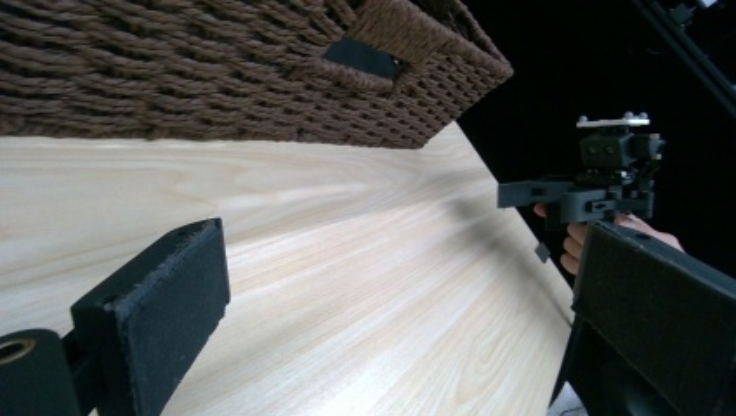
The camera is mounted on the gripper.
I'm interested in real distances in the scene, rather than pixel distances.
[request] Pixel x=537, y=196 from pixel x=679, y=342, distance? Roughly is fine.
[reply] I'd say 330 mm.
[request] Pixel x=606, y=240 from pixel x=511, y=94, distance? Roughly is fine.
[reply] I'd say 1337 mm.
[request] Pixel x=367, y=319 from pixel x=354, y=361, distance? Roughly is fine.
[reply] I'd say 29 mm.
